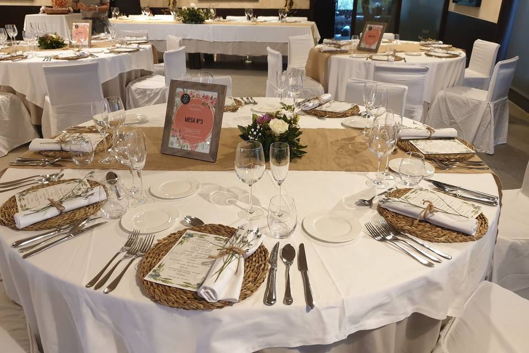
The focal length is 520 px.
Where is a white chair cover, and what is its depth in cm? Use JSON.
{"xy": [477, 109], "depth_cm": 413.3}
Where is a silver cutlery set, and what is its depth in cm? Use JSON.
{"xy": [404, 242], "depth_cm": 151.1}
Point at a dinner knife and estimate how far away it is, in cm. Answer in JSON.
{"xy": [63, 239], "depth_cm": 151.3}
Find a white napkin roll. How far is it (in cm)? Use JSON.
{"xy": [435, 217], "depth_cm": 155.5}
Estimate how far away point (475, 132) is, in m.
4.205
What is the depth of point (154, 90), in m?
4.446
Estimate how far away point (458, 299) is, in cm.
153.6
